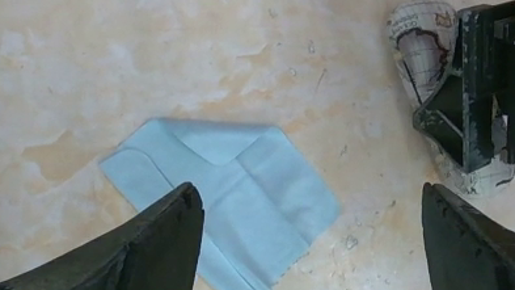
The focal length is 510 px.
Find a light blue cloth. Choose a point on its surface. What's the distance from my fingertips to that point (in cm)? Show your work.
Where the fingertips would meet: pixel (312, 198), depth ≈ 14.9 cm
Light blue cloth: pixel (269, 204), depth ≈ 35.0 cm
Ahead = object depth - fingertip depth = 35.0 - 14.9 = 20.1 cm
Right of the fingertips ≈ -2.8 cm
Down from the fingertips ≈ 3.0 cm
Straight-line distance = √(ahead² + right² + down²) = √(20.1² + (-2.8)² + 3.0²) = 20.5 cm
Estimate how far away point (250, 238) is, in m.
0.342
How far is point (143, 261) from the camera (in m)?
0.099
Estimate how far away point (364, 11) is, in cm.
40.5
